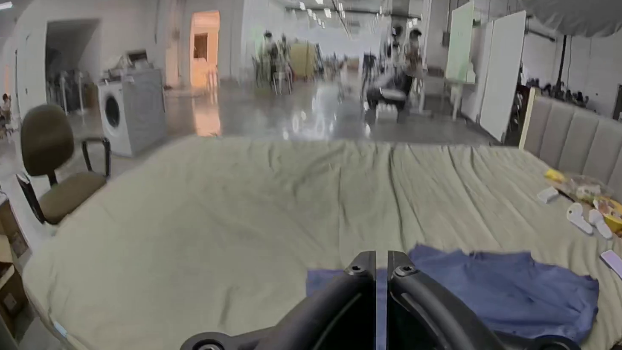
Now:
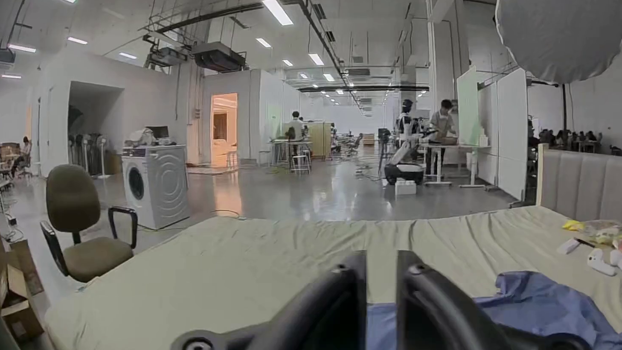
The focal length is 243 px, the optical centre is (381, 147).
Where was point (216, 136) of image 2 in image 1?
[196, 57]
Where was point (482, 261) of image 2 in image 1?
[463, 193]
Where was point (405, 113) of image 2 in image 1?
[394, 40]
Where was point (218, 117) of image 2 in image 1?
[198, 38]
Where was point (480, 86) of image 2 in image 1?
[475, 23]
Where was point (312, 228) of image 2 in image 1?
[290, 146]
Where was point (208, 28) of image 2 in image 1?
out of view
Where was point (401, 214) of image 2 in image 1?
[380, 137]
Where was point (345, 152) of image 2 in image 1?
[328, 74]
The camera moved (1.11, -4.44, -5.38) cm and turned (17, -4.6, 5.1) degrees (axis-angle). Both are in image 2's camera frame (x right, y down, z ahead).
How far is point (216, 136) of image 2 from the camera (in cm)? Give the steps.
In image 1: (196, 57)
Lens distortion: too large to triangulate
Depth ≈ 654.2 cm
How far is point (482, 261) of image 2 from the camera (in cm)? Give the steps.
In image 1: (463, 193)
Lens distortion: too large to triangulate
Depth ≈ 75.0 cm
